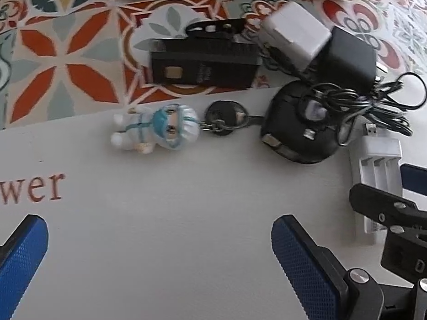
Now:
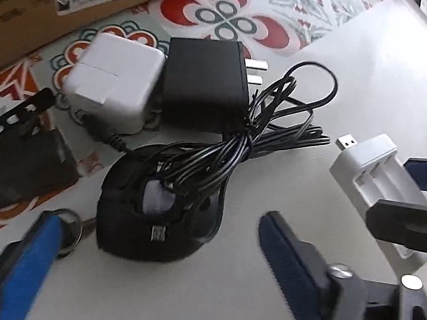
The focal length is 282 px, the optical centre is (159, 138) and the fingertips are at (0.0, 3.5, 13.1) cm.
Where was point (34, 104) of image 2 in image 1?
[231, 25]
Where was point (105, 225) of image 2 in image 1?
[278, 116]
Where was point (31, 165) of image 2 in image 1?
[235, 60]
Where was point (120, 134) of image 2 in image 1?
[295, 67]
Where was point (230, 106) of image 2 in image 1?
[365, 80]
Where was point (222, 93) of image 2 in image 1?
[362, 70]
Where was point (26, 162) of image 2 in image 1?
[232, 56]
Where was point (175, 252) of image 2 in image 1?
[304, 155]
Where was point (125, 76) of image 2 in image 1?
[307, 33]
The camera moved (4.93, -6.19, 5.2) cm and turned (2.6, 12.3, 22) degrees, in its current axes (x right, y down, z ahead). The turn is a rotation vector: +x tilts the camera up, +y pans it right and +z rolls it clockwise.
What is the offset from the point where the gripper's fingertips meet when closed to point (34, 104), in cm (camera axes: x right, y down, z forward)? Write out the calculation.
Same point in image 1: (231, 25)
Lens distortion: too large to triangulate
Depth: about 15.0 cm
Right of the camera: about -7.2 cm
Down from the camera: about -2.0 cm
From the fingertips = (right, down, depth) - fingertips = (-7.2, -2.0, 15.0) - (0.0, 3.5, 13.1) = (-7.2, -5.5, 1.9) cm
If I closed now, would that point be between the fingertips? no
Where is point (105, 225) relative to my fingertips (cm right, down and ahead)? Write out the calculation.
Same point in image 1: (278, 116)
Lens distortion: too large to triangulate
Depth: about 11.5 cm
Right of the camera: about -2.3 cm
Down from the camera: about 3.7 cm
From the fingertips = (right, down, depth) - fingertips = (-2.3, 3.7, 11.5) - (0.0, 3.5, 13.1) = (-2.3, 0.2, -1.6) cm
If I closed now, would that point be between the fingertips? maybe
